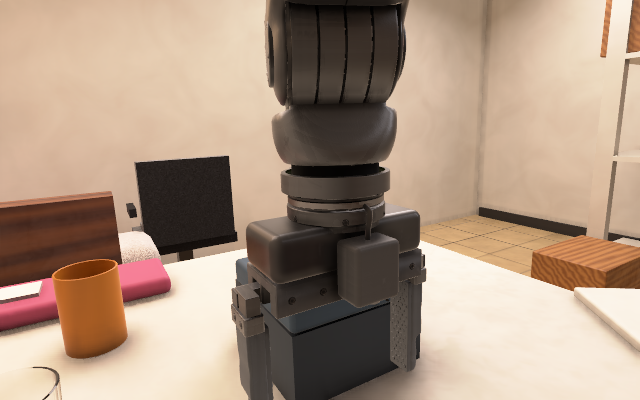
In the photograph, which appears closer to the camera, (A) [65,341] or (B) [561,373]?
(B) [561,373]

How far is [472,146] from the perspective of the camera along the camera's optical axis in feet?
12.403

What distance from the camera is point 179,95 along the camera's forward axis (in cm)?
233.7

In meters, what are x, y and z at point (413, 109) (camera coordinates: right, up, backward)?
(0.812, 0.786, -3.314)

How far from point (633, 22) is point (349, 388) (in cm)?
281.4

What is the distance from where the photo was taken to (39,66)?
1.973m

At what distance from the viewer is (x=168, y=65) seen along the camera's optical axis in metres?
2.280

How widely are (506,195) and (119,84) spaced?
3.335 m

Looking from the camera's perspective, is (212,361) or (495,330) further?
(495,330)

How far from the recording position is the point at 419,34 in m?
3.218

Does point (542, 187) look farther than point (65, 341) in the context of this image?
Yes

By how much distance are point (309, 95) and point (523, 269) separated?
8.911ft

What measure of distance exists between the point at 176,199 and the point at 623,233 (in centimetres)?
315.3

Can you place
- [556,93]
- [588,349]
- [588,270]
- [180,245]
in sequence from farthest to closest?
[556,93] → [588,270] → [180,245] → [588,349]

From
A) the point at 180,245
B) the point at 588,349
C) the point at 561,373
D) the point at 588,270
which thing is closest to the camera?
the point at 561,373

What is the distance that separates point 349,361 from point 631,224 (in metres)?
3.324

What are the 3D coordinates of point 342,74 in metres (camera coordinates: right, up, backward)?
(0.012, 0.067, -0.203)

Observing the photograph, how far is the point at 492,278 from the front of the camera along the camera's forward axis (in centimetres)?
65.1

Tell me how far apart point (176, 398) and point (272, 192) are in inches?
94.09

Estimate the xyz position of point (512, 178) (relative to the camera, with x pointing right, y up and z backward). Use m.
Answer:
(1.804, 0.201, -3.577)

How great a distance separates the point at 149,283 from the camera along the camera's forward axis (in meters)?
0.613

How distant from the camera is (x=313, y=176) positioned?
0.221 metres

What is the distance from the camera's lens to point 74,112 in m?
2.080
